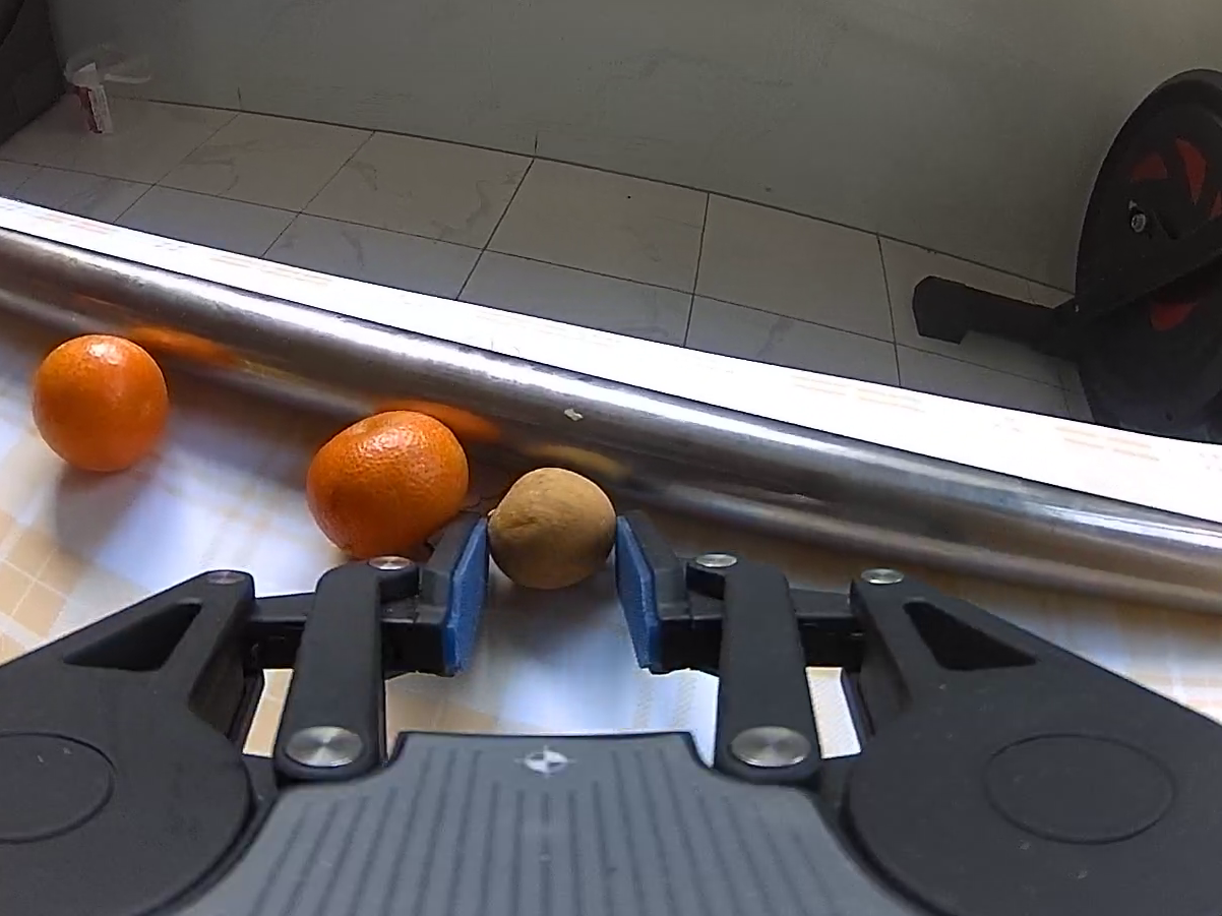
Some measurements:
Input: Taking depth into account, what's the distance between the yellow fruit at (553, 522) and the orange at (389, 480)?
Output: 3.7 cm
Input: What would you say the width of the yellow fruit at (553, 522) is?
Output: 2.2 cm
